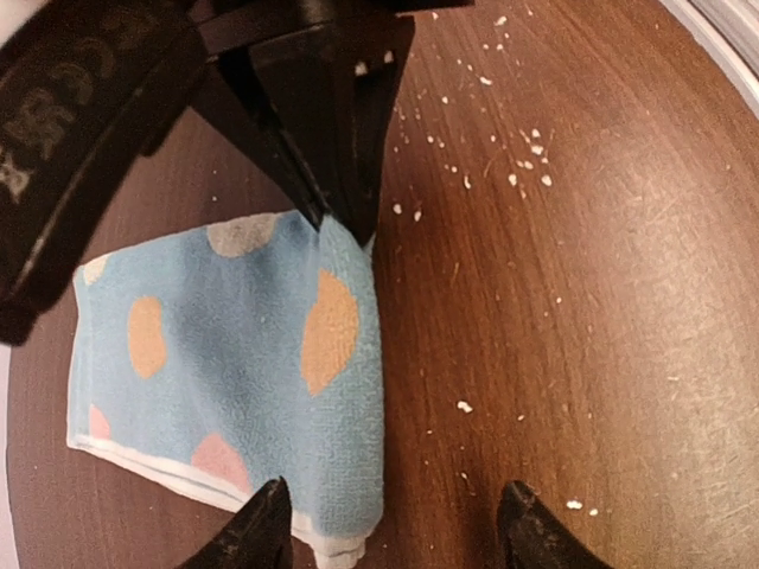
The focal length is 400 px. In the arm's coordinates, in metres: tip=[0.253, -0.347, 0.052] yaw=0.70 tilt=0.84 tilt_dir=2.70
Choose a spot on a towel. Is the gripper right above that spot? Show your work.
Towel: pixel (225, 376)
Spot straight below the gripper: (441, 483)
Gap right in the image ~ -0.089 m
Gap up in the image ~ 0.038 m
Image right, in the arm's axes = (cos(yaw), sin(yaw)) = (cos(0.70), sin(0.70)) = (0.765, 0.644)
Image up, in the arm's axes = (-sin(yaw), cos(yaw)) = (-0.644, 0.765)
Move = gap right * image right + gap up * image up = -0.089 * (0.765, 0.644) + 0.038 * (-0.644, 0.765) = (-0.093, -0.028) m
Goal = tip + move = (0.253, -0.347) + (-0.093, -0.028) = (0.160, -0.375) m
Length of the move = sqrt((-0.093)**2 + (-0.028)**2) = 0.097 m
Lined up (within 0.02 m)? 0.097 >= 0.02, so no
